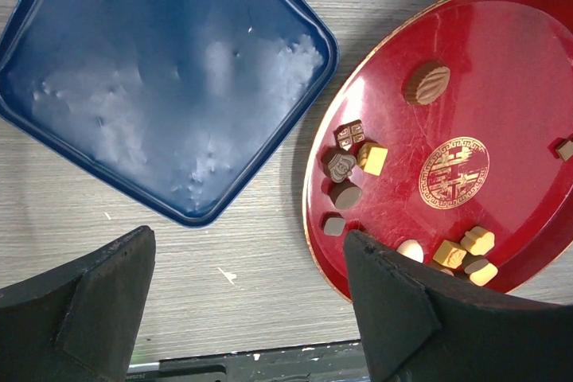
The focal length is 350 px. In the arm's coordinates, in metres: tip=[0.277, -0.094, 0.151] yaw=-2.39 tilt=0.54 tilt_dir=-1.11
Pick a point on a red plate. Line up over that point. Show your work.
Red plate: pixel (512, 45)
Spot straight below the gripper: (221, 155)
Gap right in the picture: about 0.238 m
Gap up in the picture: about 0.084 m
Picture right, in the arm's axes = (cos(yaw), sin(yaw)) = (cos(-2.39), sin(-2.39)) = (-0.731, -0.683)
Picture up, in the arm's axes = (-sin(yaw), cos(yaw)) = (0.683, -0.731)
Move = gap right * picture right + gap up * picture up = 0.238 * (-0.731, -0.683) + 0.084 * (0.683, -0.731) = (-0.117, -0.224) m
New position = tip + move = (0.277, -0.094) + (-0.117, -0.224) = (0.160, -0.318) m
Distance to move = sqrt((-0.117)^2 + (-0.224)^2) = 0.253 m
Lined up to begin with (within 0.02 m)? 0.253 >= 0.02, so no
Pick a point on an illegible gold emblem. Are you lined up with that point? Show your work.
Illegible gold emblem: pixel (454, 173)
Spot straight below the gripper: (221, 155)
Gap right in the picture: about 0.214 m
Gap up in the picture: about -0.025 m
Picture right, in the arm's axes = (cos(yaw), sin(yaw)) = (cos(-2.39), sin(-2.39)) = (-0.731, -0.683)
Picture up, in the arm's axes = (-sin(yaw), cos(yaw)) = (0.683, -0.731)
Move = gap right * picture right + gap up * picture up = 0.214 * (-0.731, -0.683) + (-0.025) * (0.683, -0.731) = (-0.174, -0.128) m
New position = tip + move = (0.277, -0.094) + (-0.174, -0.128) = (0.103, -0.222) m
Distance to move = sqrt((-0.174)^2 + (-0.128)^2) = 0.216 m
Lined up (within 0.02 m)? 0.216 >= 0.02, so no
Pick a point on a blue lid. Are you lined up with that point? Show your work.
Blue lid: pixel (163, 89)
Spot straight below the gripper: (221, 155)
Gap right in the picture: about -0.041 m
Gap up in the picture: about 0.052 m
Picture right, in the arm's axes = (cos(yaw), sin(yaw)) = (cos(-2.39), sin(-2.39)) = (-0.731, -0.683)
Picture up, in the arm's axes = (-sin(yaw), cos(yaw)) = (0.683, -0.731)
Move = gap right * picture right + gap up * picture up = -0.041 * (-0.731, -0.683) + 0.052 * (0.683, -0.731) = (0.065, -0.010) m
New position = tip + move = (0.277, -0.094) + (0.065, -0.010) = (0.342, -0.104) m
Distance to move = sqrt(0.065^2 + (-0.010)^2) = 0.066 m
Lined up (within 0.02 m)? 0.066 >= 0.02, so no
